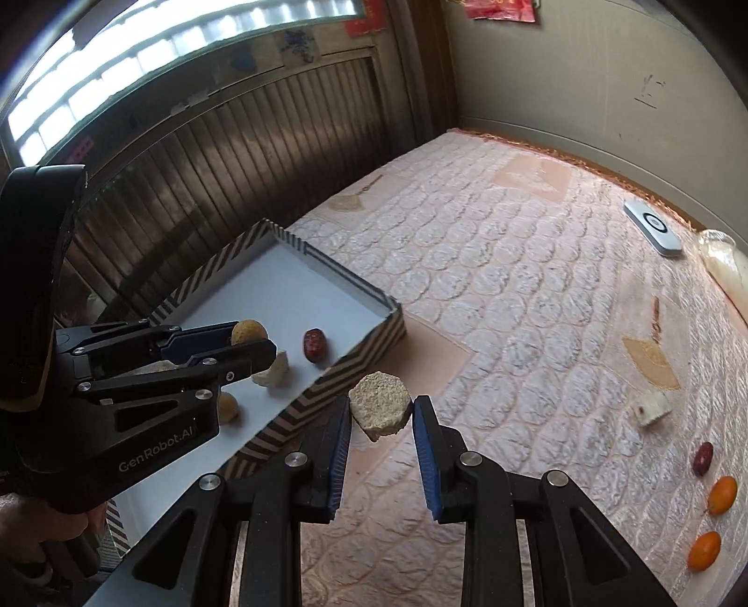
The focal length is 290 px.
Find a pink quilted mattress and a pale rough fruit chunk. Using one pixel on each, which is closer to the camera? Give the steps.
Pink quilted mattress: pixel (514, 290), depth ≈ 22.7 cm
Pale rough fruit chunk: pixel (378, 409), depth ≈ 11.5 cm
Comparison: 11.5 < 22.7
Closer to the camera: pale rough fruit chunk
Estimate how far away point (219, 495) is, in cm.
6.0
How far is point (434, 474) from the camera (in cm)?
7.5
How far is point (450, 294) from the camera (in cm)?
23.6
